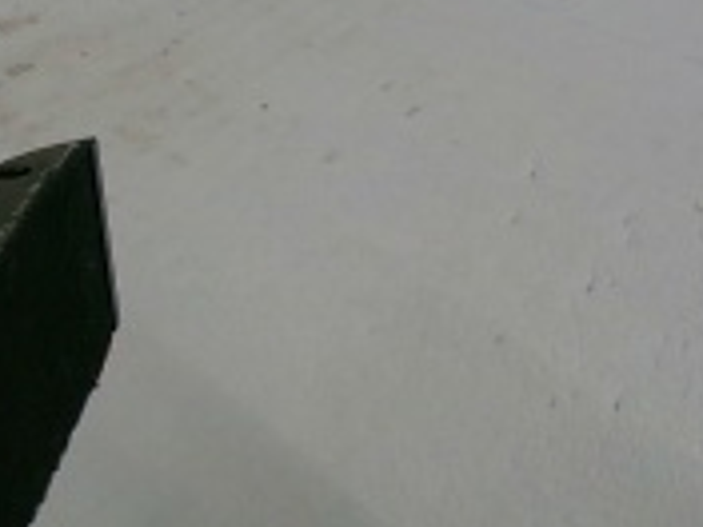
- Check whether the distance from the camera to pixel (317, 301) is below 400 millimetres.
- Yes.
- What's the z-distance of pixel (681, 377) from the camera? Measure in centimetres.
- I'd say 18.8 centimetres.
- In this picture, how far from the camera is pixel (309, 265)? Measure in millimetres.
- About 213 millimetres from the camera.
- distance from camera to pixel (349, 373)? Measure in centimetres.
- 19.0 centimetres from the camera.
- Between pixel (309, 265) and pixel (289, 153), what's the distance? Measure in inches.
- ~1.7 inches
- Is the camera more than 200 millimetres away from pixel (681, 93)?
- Yes.
